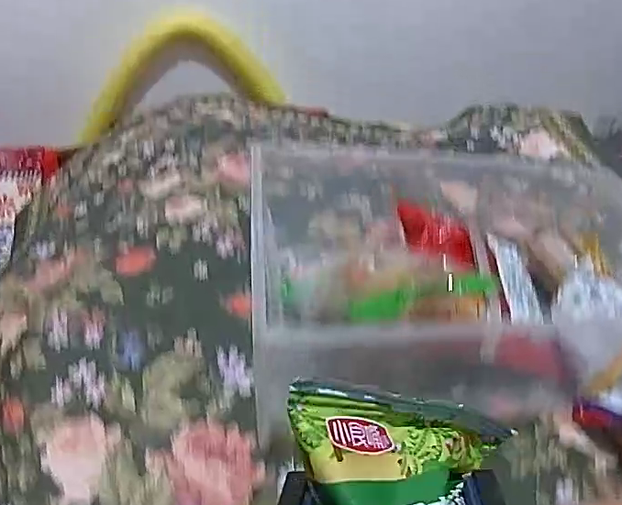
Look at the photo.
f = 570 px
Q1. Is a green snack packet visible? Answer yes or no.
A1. Yes

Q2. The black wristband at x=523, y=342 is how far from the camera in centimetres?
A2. No black wristband visible

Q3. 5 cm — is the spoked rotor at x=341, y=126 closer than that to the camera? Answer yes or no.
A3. Spoked rotor not found

